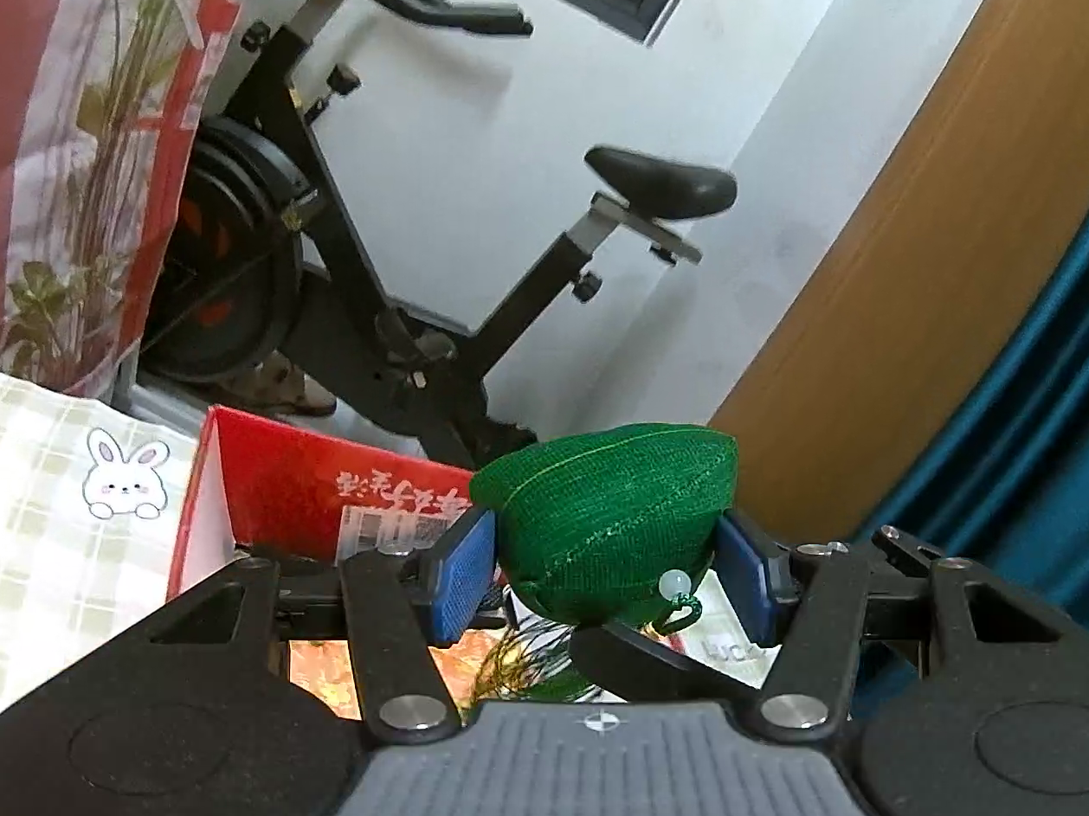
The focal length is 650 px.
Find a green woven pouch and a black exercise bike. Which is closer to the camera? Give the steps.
Green woven pouch: at (615, 502), depth ≈ 13.4 cm
Black exercise bike: at (338, 233), depth ≈ 99.4 cm
Comparison: 13.4 < 99.4
Closer to the camera: green woven pouch
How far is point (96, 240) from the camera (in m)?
0.633
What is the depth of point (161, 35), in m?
0.558
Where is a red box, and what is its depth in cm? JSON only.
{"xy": [304, 493], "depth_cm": 39.1}
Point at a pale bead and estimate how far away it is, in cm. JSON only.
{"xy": [676, 581], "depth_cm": 13.7}
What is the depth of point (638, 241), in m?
1.351
